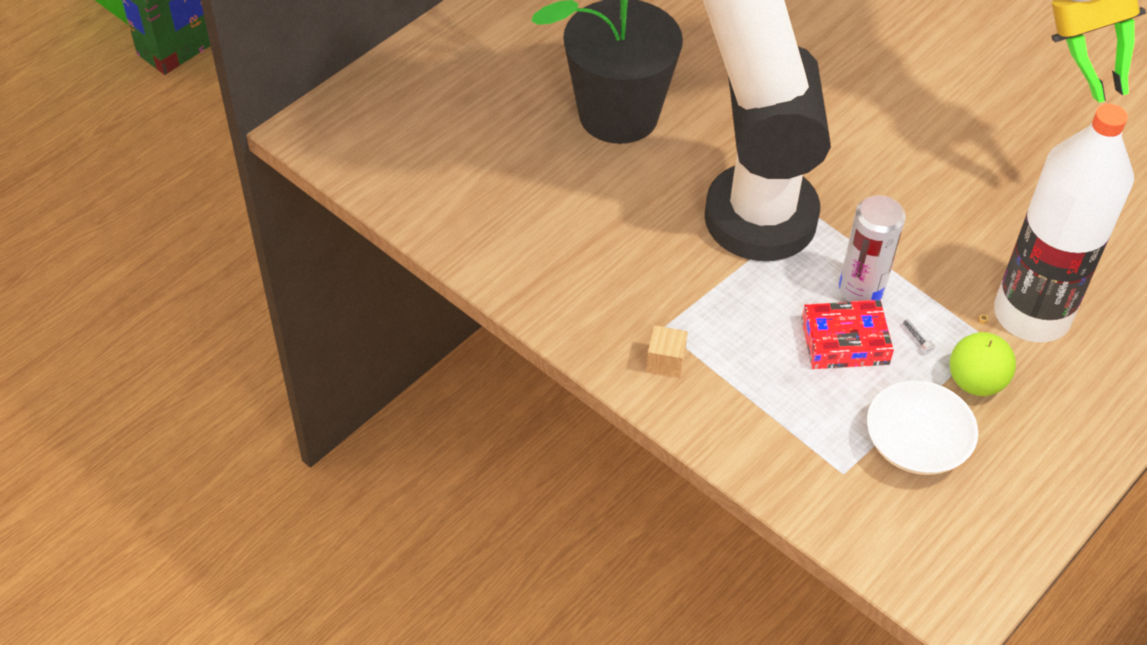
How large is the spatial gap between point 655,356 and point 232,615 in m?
0.980

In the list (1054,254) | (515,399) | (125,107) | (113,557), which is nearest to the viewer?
(1054,254)

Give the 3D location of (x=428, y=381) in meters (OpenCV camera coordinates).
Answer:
(-0.242, 0.099, 2.630)

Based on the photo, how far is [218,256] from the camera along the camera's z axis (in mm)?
2788

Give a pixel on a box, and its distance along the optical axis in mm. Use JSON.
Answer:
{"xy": [846, 334], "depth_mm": 1725}

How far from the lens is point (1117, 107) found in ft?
5.073

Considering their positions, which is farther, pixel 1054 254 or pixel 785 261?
pixel 785 261

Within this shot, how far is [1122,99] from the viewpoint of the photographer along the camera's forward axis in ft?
6.558

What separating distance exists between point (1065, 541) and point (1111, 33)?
79.3cm

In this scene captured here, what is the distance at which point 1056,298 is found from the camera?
66.81 inches

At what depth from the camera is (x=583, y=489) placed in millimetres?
2506

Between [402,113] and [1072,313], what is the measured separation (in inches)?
32.80

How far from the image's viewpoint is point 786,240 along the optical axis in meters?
1.799

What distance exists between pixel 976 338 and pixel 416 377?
117.1cm

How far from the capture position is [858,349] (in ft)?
5.621

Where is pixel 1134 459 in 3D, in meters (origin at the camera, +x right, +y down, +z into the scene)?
(0.592, 0.145, 1.666)

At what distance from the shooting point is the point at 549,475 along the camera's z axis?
8.273 ft

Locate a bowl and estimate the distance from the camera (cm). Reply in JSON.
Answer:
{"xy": [922, 427], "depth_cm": 168.0}

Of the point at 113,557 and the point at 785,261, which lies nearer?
the point at 785,261
